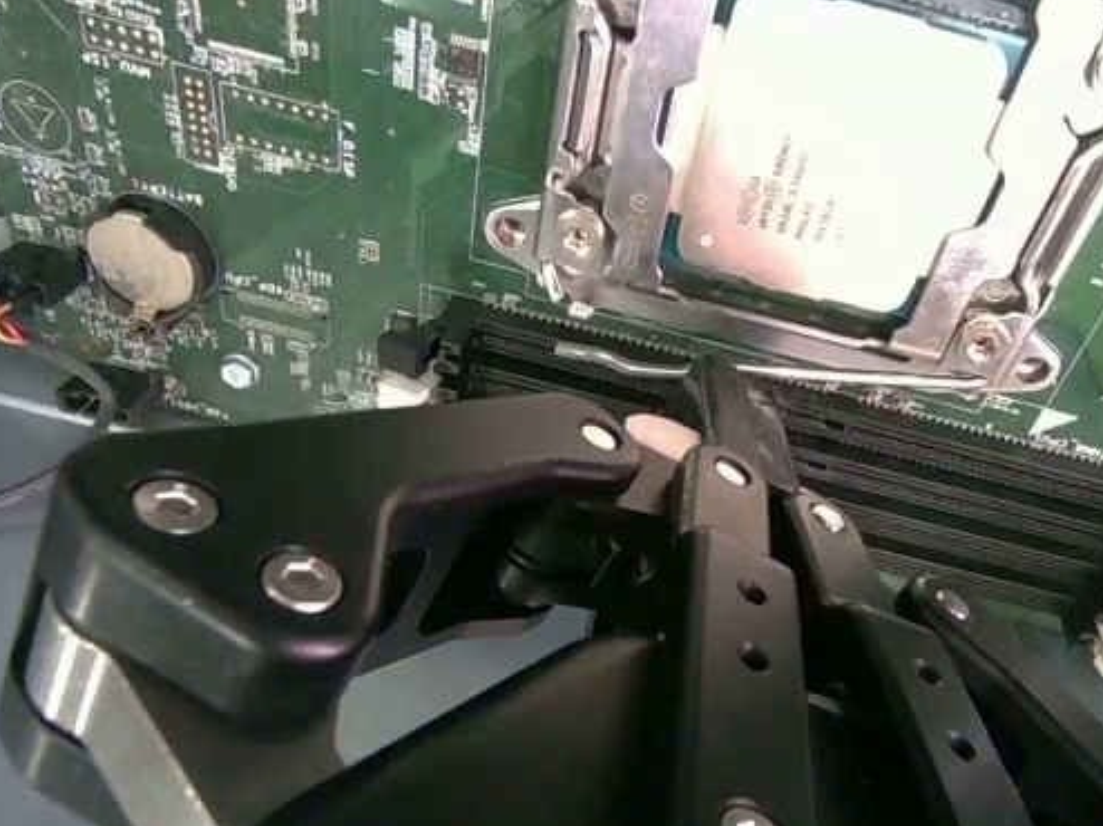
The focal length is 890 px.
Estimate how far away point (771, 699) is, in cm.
7.9
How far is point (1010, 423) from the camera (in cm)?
16.6
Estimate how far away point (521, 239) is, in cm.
15.6
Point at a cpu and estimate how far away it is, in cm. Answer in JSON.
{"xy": [845, 139], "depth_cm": 12.9}
